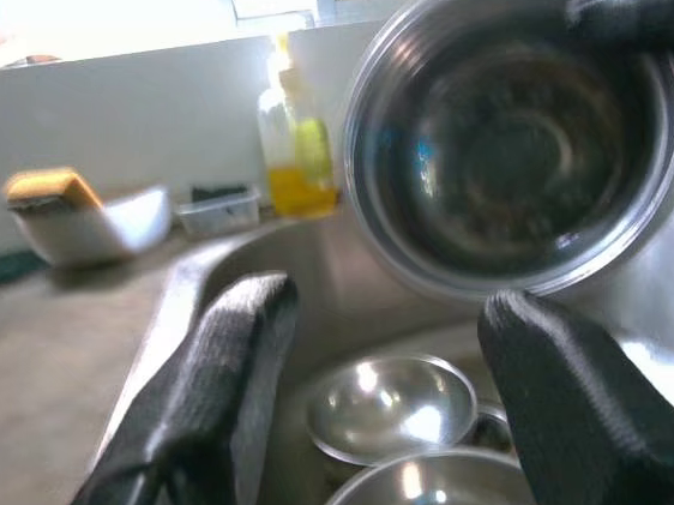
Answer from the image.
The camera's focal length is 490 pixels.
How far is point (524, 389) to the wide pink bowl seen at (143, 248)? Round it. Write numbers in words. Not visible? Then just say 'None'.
None
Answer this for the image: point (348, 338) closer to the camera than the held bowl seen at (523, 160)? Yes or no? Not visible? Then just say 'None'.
no
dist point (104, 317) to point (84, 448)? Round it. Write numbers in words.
fifteen centimetres
